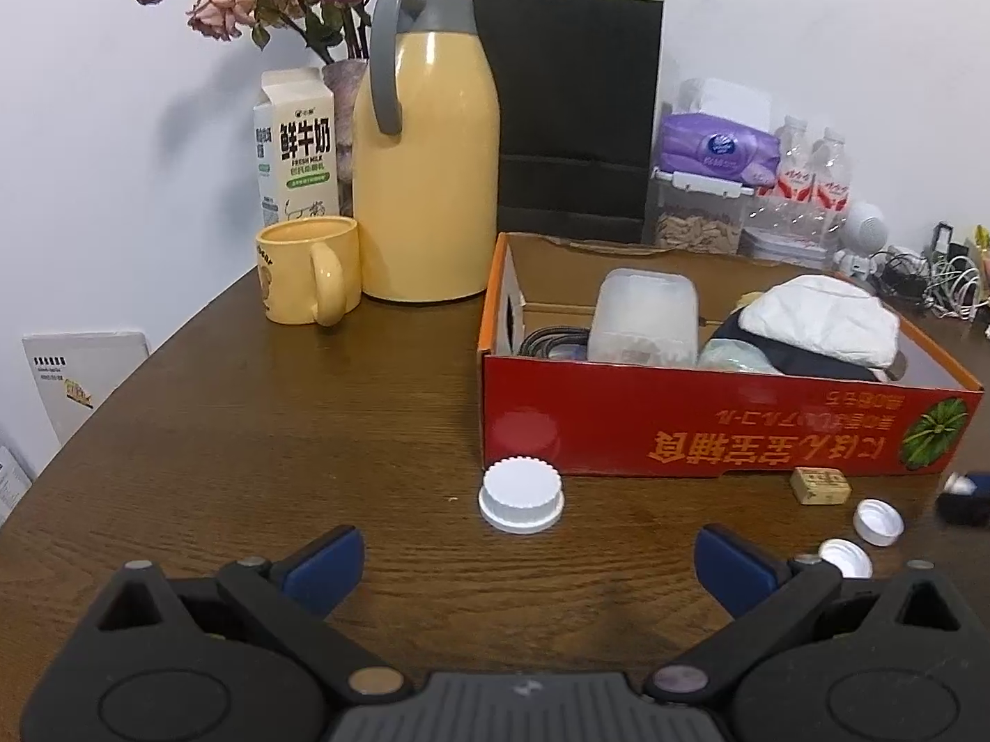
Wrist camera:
How far should the jaws open to grab the large white ribbed cap, in cm? Round it. Digits only.
=> 4
Which one is closer up, the large white ribbed cap or the yellow mug?
=> large white ribbed cap
Which of the red cardboard box and the milk carton is the camera farther from?
=> milk carton
need distance the yellow thermos jug at [428, 143] to the black paper bag at [575, 109]
Use cm. Round it. Digits only.
=> 20
